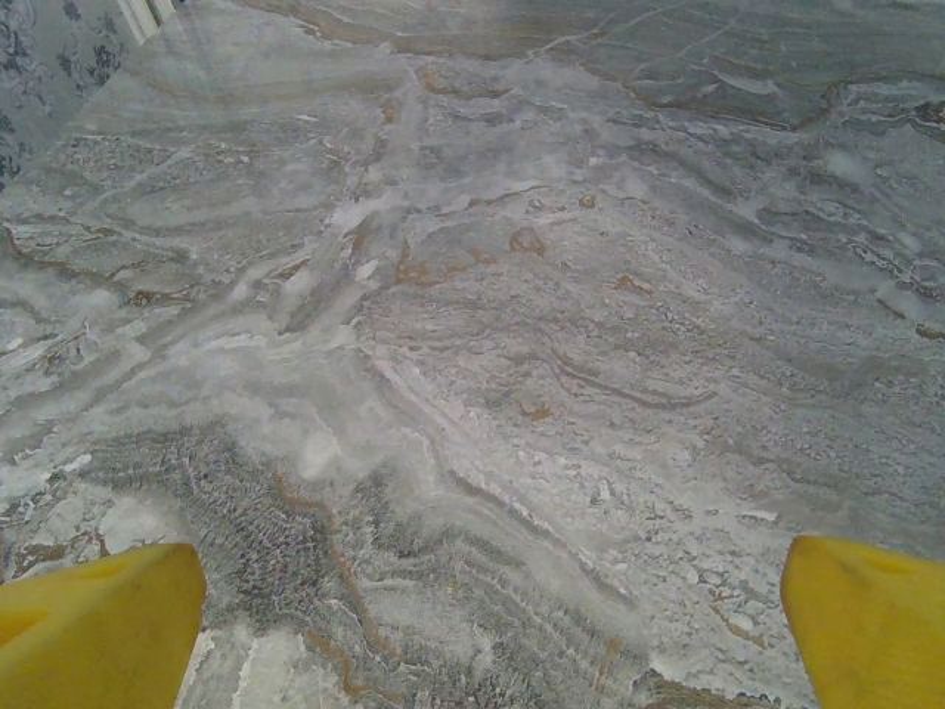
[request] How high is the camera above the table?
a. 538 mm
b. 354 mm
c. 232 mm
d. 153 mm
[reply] d. 153 mm
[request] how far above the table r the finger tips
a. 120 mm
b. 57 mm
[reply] b. 57 mm
